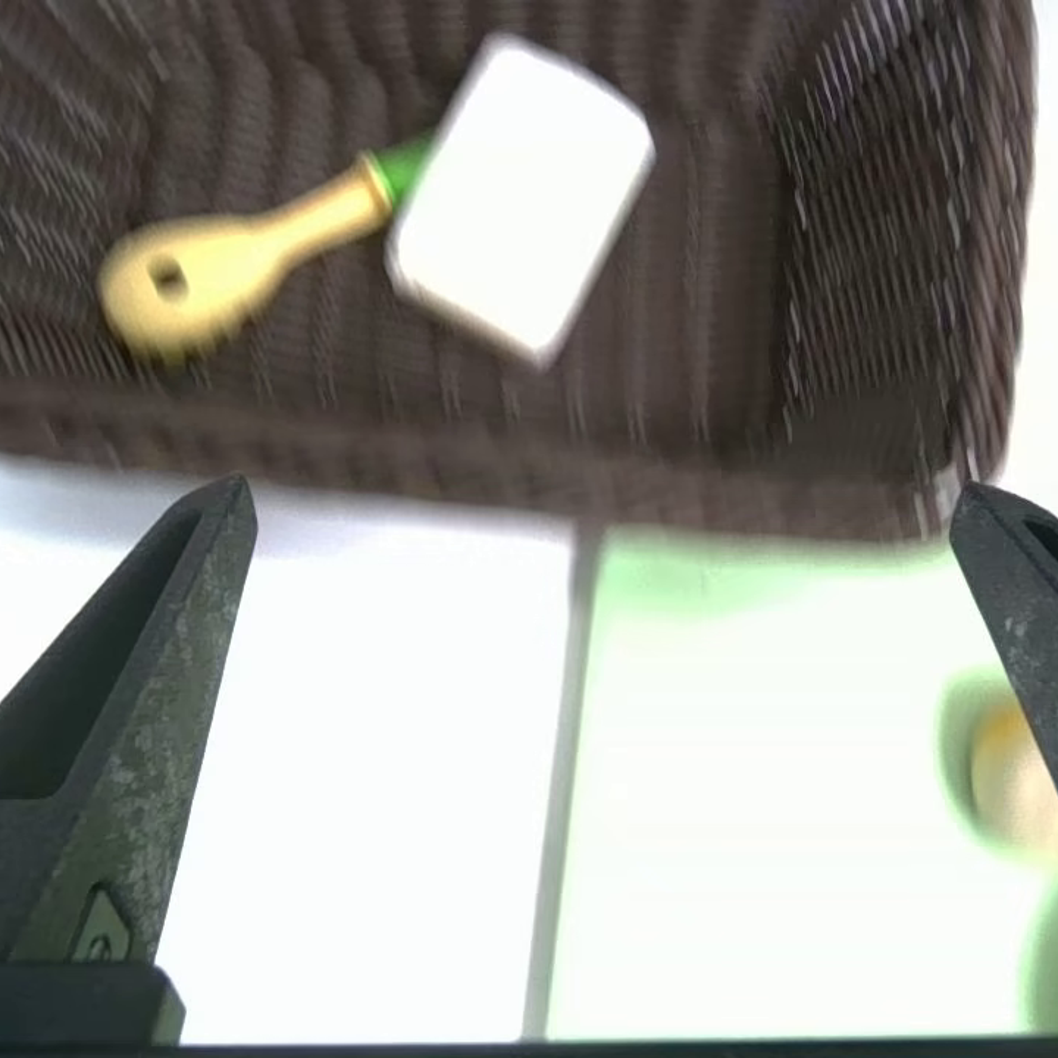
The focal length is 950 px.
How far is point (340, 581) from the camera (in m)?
0.33
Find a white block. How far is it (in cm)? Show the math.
Position in the image: (537, 171)
Edges: (456, 324), (584, 71)
Size in pixels = √((584 − 456)² + (324 − 71)²) = 284 px
Physical size ≈ 9.3 cm
Distance = focal length × physical size ÷ size in pixels = 950 × 9.3 ÷ 284 = 31.1 cm
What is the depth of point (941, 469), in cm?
24.7
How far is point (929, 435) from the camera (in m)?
0.26
